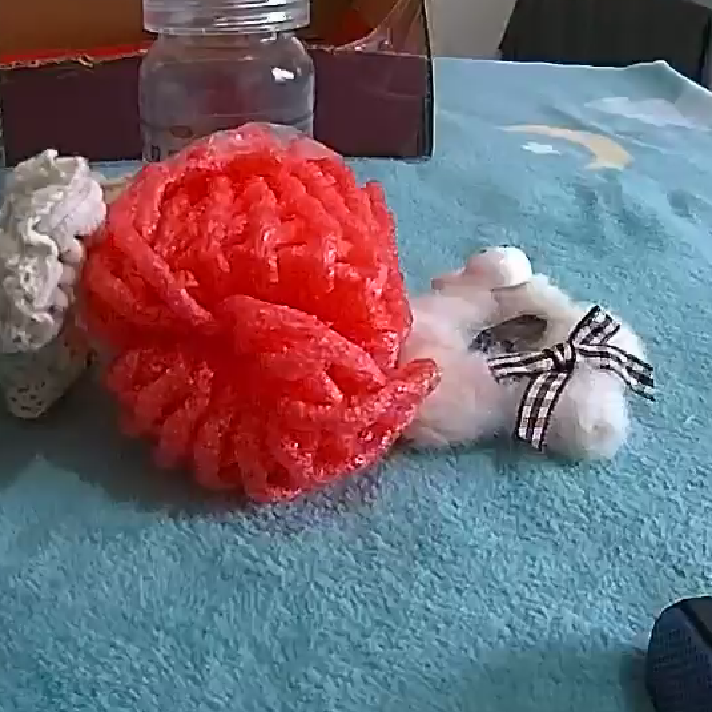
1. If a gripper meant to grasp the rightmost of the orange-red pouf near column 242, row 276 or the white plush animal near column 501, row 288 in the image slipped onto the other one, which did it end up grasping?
The orange-red pouf.
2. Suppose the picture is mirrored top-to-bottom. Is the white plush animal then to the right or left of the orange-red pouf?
Right.
